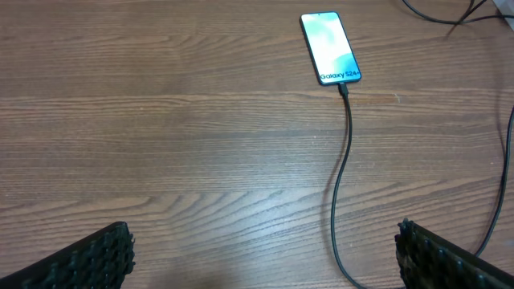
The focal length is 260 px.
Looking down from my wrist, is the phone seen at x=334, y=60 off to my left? no
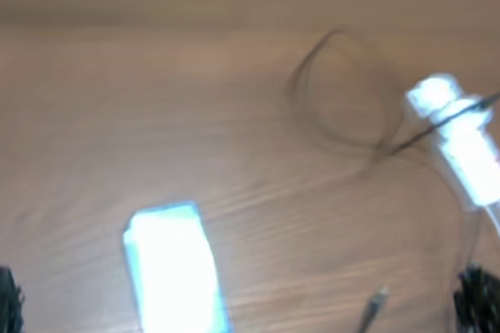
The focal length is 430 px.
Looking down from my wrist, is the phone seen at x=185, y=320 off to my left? yes
